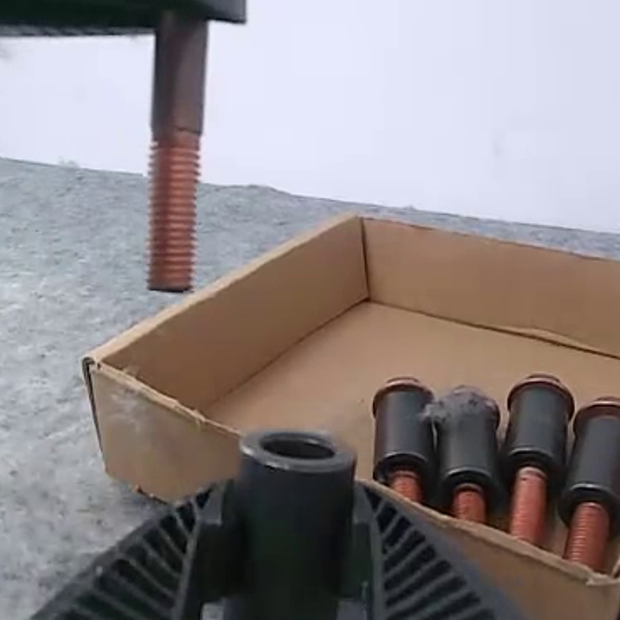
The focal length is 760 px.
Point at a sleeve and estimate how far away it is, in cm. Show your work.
Position in the image: (286, 580)
Edges: (242, 551), (346, 561)
Size in the image = √((346 − 242)² + (561 − 551)²) = 104 px
Actual size ≈ 1.6 cm
Depth = focal length × actual size ÷ size in the image = 760 × 1.6 ÷ 104 = 11.7 cm
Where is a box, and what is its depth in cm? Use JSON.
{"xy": [202, 320], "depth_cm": 24.2}
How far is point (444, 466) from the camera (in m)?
0.208
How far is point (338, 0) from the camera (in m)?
0.412
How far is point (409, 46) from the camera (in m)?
0.407
